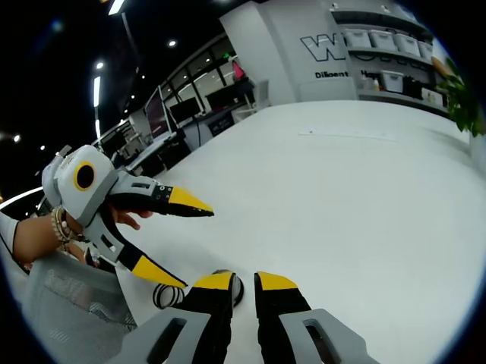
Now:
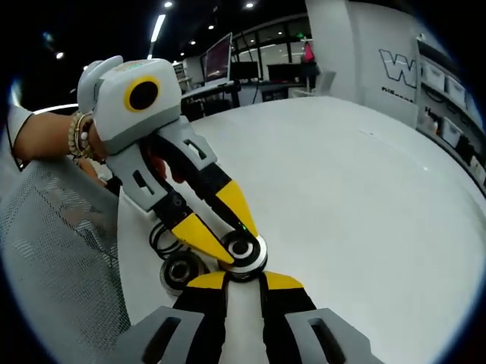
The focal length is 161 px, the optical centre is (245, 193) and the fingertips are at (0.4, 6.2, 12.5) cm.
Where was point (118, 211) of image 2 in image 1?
[121, 286]
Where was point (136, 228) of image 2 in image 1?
[140, 296]
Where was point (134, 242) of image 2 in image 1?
[143, 308]
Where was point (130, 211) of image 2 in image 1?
[131, 283]
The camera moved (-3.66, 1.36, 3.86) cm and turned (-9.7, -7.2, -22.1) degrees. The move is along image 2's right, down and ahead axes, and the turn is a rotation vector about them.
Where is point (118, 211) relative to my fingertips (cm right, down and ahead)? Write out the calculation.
Same point in image 1: (121, 286)
Lens distortion: too large to triangulate
Estimated depth ~ 20.0 cm
Right of the camera ~ -20.4 cm
Down from the camera ~ 3.0 cm
From the fingertips = (right, down, depth) - fingertips = (-20.4, 3.0, 20.0) - (0.4, 6.2, 12.5) = (-20.8, -3.2, 7.5) cm
Between the fingers? no
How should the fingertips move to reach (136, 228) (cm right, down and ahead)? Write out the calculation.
Same point in image 1: (140, 296)
Lens distortion: too large to triangulate
Estimated depth ~ 17.2 cm
Right of the camera ~ -14.2 cm
Down from the camera ~ 4.6 cm
From the fingertips = (right, down, depth) - fingertips = (-14.2, 4.6, 17.2) - (0.4, 6.2, 12.5) = (-14.6, -1.6, 4.7) cm
Between the fingers? no
